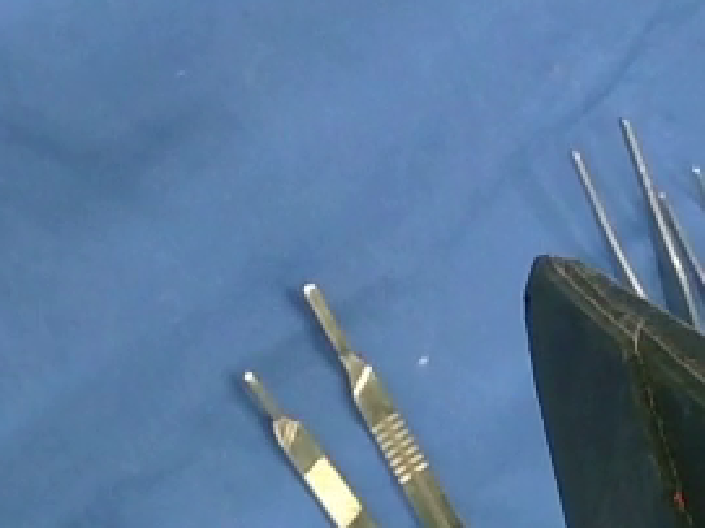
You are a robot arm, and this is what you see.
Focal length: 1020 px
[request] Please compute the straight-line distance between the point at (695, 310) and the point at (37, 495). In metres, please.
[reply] The distance of the point at (695, 310) from the point at (37, 495) is about 0.203 metres.
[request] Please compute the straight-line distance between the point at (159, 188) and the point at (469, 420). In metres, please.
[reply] The distance of the point at (159, 188) from the point at (469, 420) is about 0.113 metres.
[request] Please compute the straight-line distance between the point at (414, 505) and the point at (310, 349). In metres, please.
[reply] The distance of the point at (414, 505) from the point at (310, 349) is about 0.056 metres.
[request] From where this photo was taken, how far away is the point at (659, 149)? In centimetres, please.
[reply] The estimated depth of the point at (659, 149) from the camera is 32.4 centimetres.
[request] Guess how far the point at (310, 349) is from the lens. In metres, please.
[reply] The camera sees the point at (310, 349) at a depth of 0.284 metres.
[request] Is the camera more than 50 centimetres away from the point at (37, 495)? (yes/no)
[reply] no
